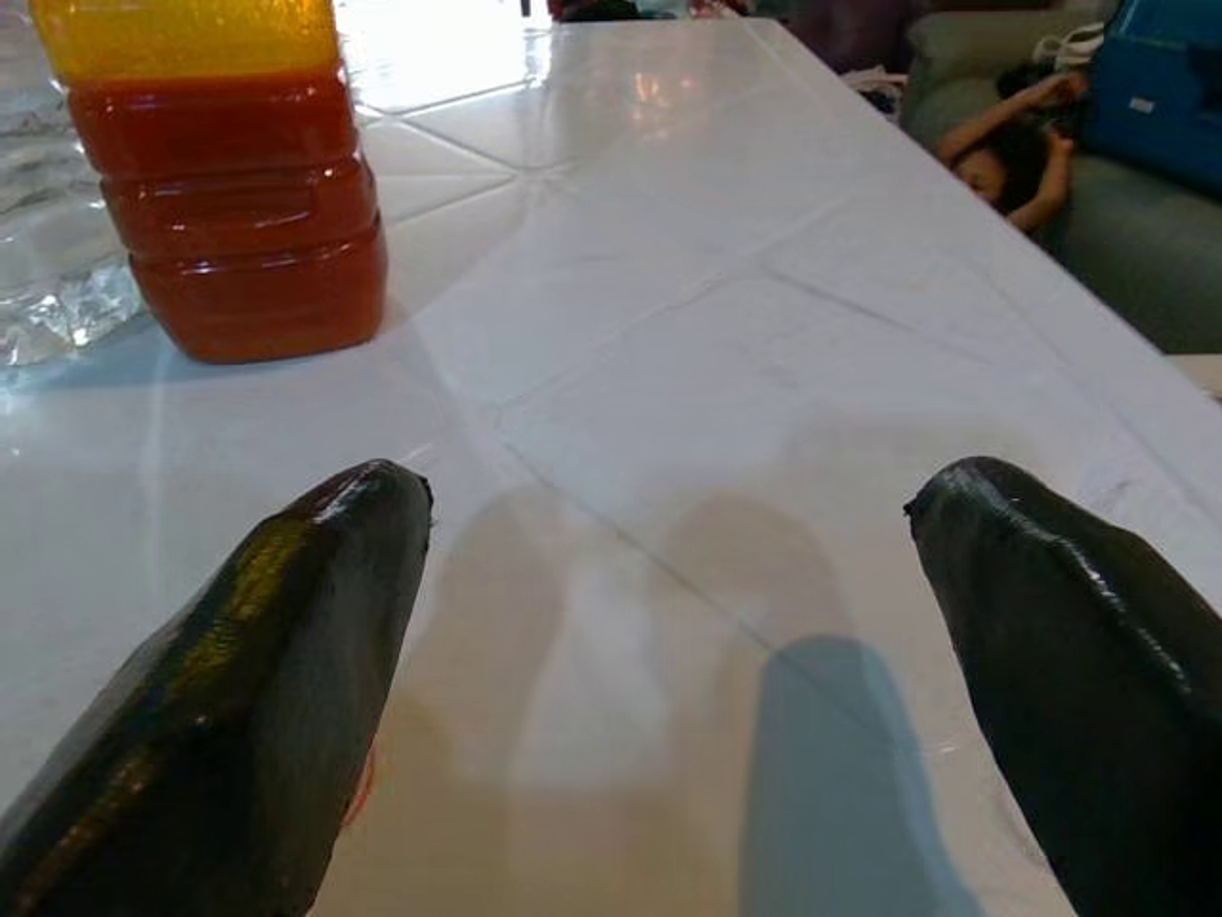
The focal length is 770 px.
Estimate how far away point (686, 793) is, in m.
0.103
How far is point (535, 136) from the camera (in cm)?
36.2
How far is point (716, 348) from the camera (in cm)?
19.7
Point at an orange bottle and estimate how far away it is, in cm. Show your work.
Position in the image: (210, 106)
Opposite edges: (103, 194), (355, 133)
Apparent size = √((355 - 103)² + (194 - 133)²) = 259 px
Physical size ≈ 5.4 cm
Distance from the camera = focal length × physical size / apparent size = 770 × 5.4 / 259 = 16.1 cm
